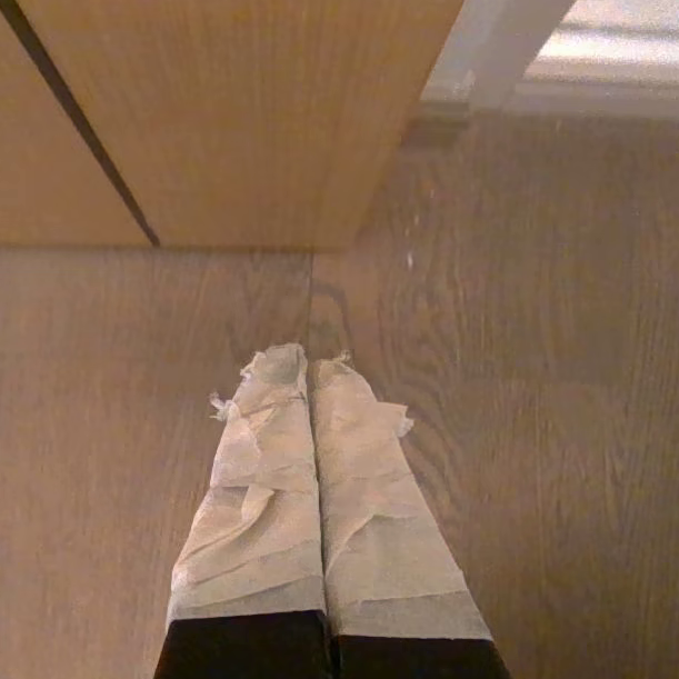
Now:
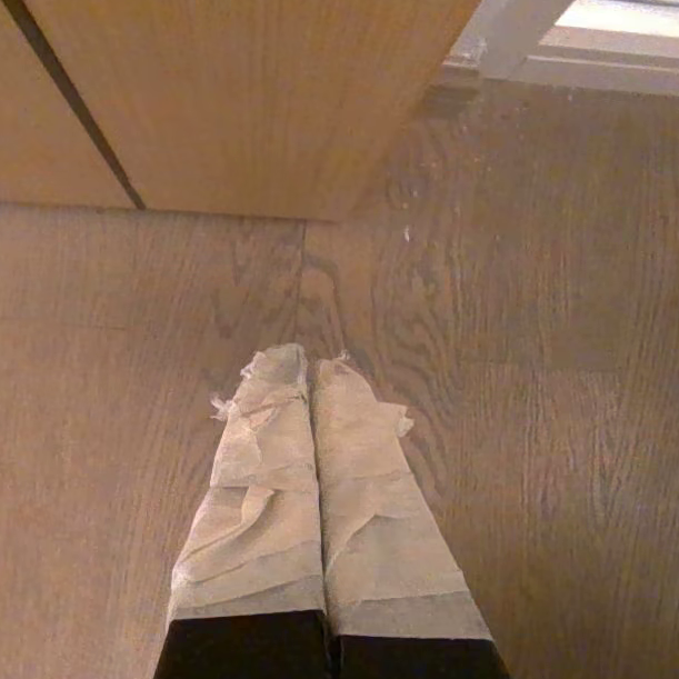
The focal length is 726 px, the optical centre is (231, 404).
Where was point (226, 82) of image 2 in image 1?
[229, 119]
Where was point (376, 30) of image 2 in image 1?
[360, 64]
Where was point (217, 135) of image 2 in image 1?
[224, 169]
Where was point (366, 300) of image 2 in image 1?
[373, 323]
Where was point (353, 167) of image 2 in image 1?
[353, 194]
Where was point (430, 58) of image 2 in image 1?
[412, 87]
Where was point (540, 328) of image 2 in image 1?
[544, 343]
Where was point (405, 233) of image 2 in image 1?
[408, 258]
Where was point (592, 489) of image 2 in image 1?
[606, 498]
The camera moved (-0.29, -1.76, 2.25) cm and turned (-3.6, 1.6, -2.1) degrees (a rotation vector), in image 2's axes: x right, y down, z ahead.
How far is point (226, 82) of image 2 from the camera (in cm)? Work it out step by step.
Match in image 1: (229, 119)
Lens distortion: small
Corrected for the turn = (229, 119) rotated by (3.6, -1.6, 2.1) degrees = (220, 65)
Disparity in y = 65 − 82 = -17 px
Pixels from centre = 65 − 404 = -339 px
Depth = (focal length × move down − pixels from centre × move ahead) ÷ disparity = (726 × (-1.76) − (-339) × 2.25) ÷ (-17) = (-1277.76 − (-762.75)) ÷ (-17) = -515.01 ÷ (-17) = 30.3 cm
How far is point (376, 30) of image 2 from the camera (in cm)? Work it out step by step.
Match in image 1: (360, 64)
Lens distortion: small
Corrected for the turn = (360, 64) rotated by (3.6, -1.6, 2.1) degrees = (357, 13)
Disparity in x = 357 − 376 = -19 px
Pixels from centre = 357 − 231 = 126 px
Depth = (focal length × move right − pixels from centre × move ahead) ÷ disparity = (726 × (-0.29) − 126 × 2.25) ÷ (-19) = (-210.54 − 283.5) ÷ (-19) = -494.04 ÷ (-19) = 26.0 cm
